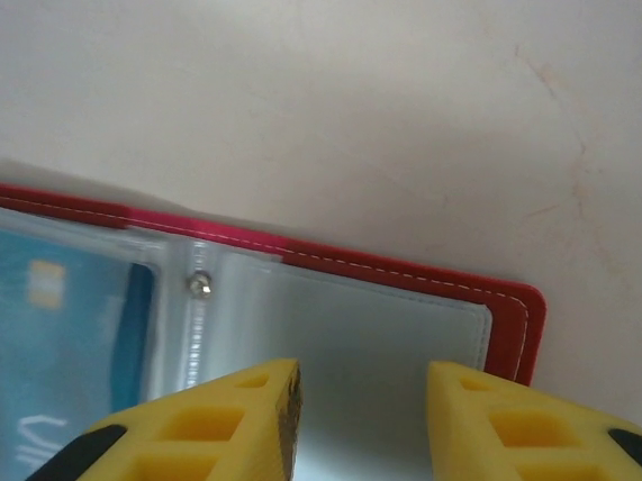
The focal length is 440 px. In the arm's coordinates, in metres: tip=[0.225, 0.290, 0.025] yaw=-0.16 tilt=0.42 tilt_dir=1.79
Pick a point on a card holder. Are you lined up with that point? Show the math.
Card holder: pixel (427, 273)
Spot straight below the gripper: (371, 360)
Gap right in the image ≈ 0.013 m
Gap up in the image ≈ 0.021 m
Image right, in the arm's axes = (cos(yaw), sin(yaw)) = (cos(-0.16), sin(-0.16)) = (0.987, -0.159)
Image up, in the arm's axes = (-sin(yaw), cos(yaw)) = (0.159, 0.987)
Move = gap right × image right + gap up × image up = 0.013 × (0.987, -0.159) + 0.021 × (0.159, 0.987) = (0.016, 0.019) m
Target = tip + move = (0.225, 0.290) + (0.016, 0.019) = (0.241, 0.309) m
Length of the move = √(0.016² + 0.019²) = 0.025 m
Lined up (within 0.02 m)? 0.025 ≥ 0.02, so no
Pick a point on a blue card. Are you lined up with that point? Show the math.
Blue card: pixel (68, 324)
Spot straight below the gripper: (371, 360)
Gap right in the image ≈ -0.072 m
Gap up in the image ≈ 0.008 m
Image right, in the arm's axes = (cos(yaw), sin(yaw)) = (cos(-0.16), sin(-0.16)) = (0.987, -0.159)
Image up, in the arm's axes = (-sin(yaw), cos(yaw)) = (0.159, 0.987)
Move = gap right × image right + gap up × image up = -0.072 × (0.987, -0.159) + 0.008 × (0.159, 0.987) = (-0.070, 0.019) m
Target = tip + move = (0.225, 0.290) + (-0.070, 0.019) = (0.155, 0.309) m
Length of the move = √((-0.070)² + 0.019²) = 0.073 m
Lined up (within 0.02 m)? 0.073 ≥ 0.02, so no
